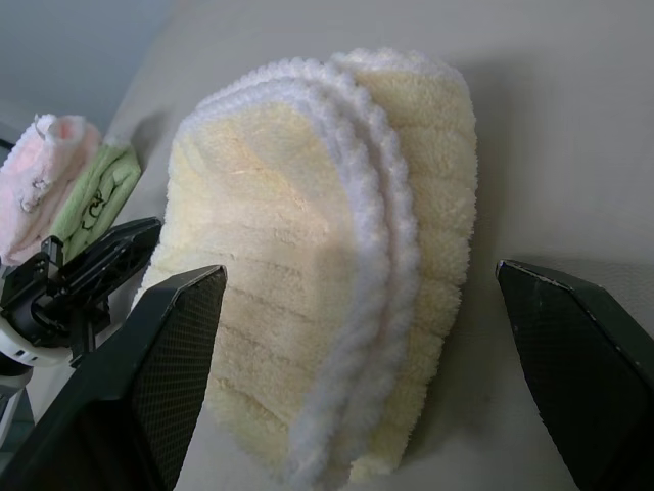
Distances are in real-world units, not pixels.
What is the direct line distance between point (621,169) and point (88,285)?
Around 0.282 meters, point to point.
Estimate the distance from the camera to point (88,285).
It's roughly 0.260 meters from the lens.
0.05 meters: is point (204,363) farther than that from the camera? Yes or no?
yes
Depth to point (512,402), please.
The depth is 0.087 meters.
Find the distance between point (512,402) and point (272,315).
I'd say 0.060 meters.
Depth reading at point (621,169)?
It's roughly 0.091 meters from the lens.
I need to know: is point (272,315) over 0.046 meters from the camera? Yes or no?
yes
